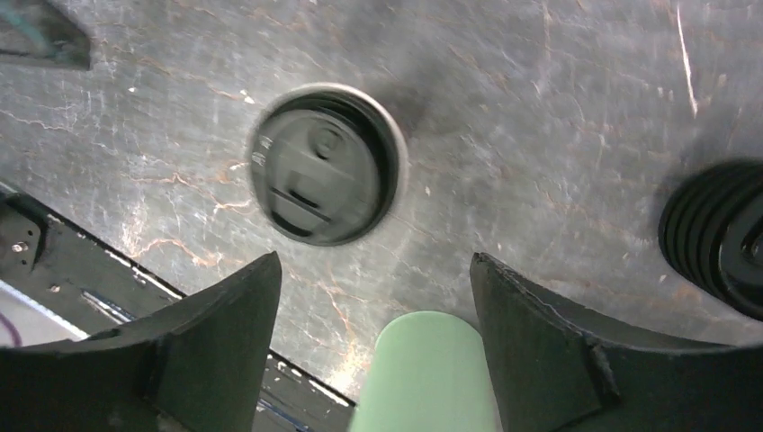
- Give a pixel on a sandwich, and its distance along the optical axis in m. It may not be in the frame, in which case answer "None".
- None
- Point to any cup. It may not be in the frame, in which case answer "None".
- (326,171)
